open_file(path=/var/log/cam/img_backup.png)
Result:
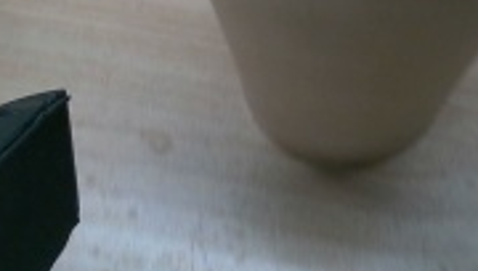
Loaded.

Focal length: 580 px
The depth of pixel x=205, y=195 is 145 millimetres.
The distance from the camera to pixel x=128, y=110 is 158 millimetres.
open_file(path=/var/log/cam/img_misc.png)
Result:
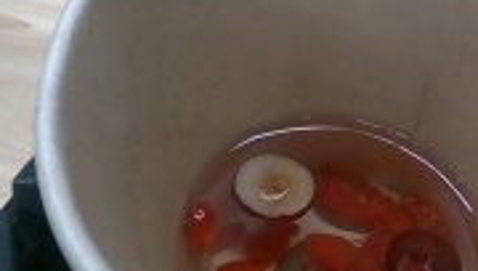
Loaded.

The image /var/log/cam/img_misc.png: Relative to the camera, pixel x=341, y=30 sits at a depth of 132 millimetres.
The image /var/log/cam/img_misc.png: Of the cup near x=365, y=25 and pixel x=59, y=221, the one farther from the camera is the cup near x=365, y=25.
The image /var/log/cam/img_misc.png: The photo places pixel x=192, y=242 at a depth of 134 millimetres.
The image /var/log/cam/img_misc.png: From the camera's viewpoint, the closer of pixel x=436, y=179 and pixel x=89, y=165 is pixel x=89, y=165.
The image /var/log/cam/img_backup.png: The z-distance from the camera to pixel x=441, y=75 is 103 millimetres.
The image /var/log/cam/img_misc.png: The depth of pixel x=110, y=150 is 91 millimetres.
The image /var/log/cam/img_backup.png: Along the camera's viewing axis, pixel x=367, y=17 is 77 millimetres out.
